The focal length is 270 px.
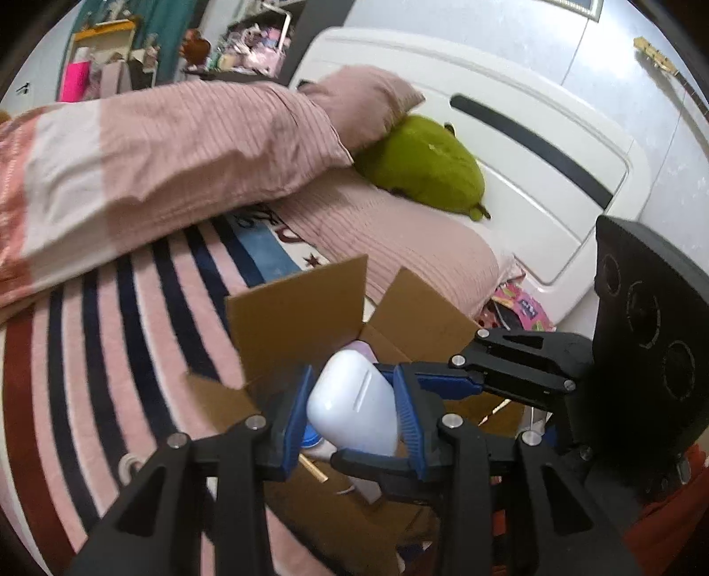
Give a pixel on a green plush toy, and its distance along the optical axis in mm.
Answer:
(421, 164), 541 mm

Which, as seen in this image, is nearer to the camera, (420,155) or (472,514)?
(472,514)

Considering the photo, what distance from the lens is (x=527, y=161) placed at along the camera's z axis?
1.711ft

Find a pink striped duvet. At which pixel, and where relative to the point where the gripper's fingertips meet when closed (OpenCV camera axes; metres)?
[169,155], offset (-0.278, -0.252, 0.166)

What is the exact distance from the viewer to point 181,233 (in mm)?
413

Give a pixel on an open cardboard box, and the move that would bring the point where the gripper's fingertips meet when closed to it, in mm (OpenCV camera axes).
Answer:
[301, 315], offset (-37, -24, 66)

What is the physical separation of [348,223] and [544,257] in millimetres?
498

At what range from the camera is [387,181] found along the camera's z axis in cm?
59.8

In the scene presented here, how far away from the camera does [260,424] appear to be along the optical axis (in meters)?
0.075

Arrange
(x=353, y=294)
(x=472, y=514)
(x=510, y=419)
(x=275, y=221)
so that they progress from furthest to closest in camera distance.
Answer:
(x=275, y=221), (x=353, y=294), (x=510, y=419), (x=472, y=514)

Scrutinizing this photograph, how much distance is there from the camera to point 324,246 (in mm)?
483

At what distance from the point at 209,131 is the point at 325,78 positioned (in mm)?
286

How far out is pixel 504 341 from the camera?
5.01 inches

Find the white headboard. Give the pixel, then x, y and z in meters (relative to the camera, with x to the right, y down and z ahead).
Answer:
(532,146), at (0.457, -0.391, 0.500)

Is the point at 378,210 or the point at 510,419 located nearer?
the point at 510,419

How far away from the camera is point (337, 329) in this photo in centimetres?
23.8

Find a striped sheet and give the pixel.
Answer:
[111, 346]

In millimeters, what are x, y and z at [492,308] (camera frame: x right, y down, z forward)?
(287, 18, 510)

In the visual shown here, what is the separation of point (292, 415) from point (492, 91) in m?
0.857

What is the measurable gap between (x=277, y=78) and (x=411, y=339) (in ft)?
4.696

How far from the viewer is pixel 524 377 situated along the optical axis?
0.102 m

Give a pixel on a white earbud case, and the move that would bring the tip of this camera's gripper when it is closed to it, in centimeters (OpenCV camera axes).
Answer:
(355,401), offset (0.1, 0.2, -3.7)

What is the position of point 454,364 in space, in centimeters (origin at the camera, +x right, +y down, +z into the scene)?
(4.7, 3.0, 11.8)
